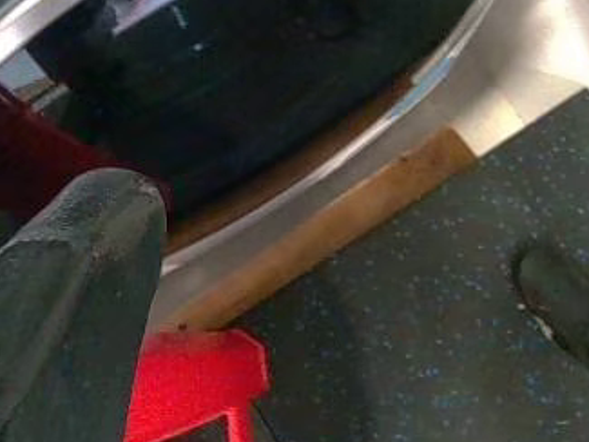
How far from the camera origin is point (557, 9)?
2.435ft

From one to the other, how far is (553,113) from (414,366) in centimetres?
32.0

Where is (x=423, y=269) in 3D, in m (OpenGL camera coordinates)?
(0.128, -0.047, -0.739)

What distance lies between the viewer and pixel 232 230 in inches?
29.49

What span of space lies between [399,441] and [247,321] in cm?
18.2

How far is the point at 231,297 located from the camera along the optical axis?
2.536 feet

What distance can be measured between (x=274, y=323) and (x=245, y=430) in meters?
0.141

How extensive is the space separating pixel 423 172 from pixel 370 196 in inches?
2.68

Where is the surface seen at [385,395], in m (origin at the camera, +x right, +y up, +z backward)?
(0.086, -0.164, -0.711)

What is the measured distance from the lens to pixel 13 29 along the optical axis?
0.748ft

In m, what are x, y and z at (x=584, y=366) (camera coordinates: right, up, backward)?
(0.280, -0.140, -0.711)

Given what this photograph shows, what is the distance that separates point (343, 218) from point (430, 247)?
0.102 m

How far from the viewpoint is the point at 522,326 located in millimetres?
724

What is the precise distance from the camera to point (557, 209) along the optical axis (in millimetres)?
760

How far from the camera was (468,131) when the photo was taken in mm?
856

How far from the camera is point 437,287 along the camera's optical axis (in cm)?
73.5

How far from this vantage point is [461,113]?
2.830 ft

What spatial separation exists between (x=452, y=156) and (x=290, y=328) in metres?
0.280
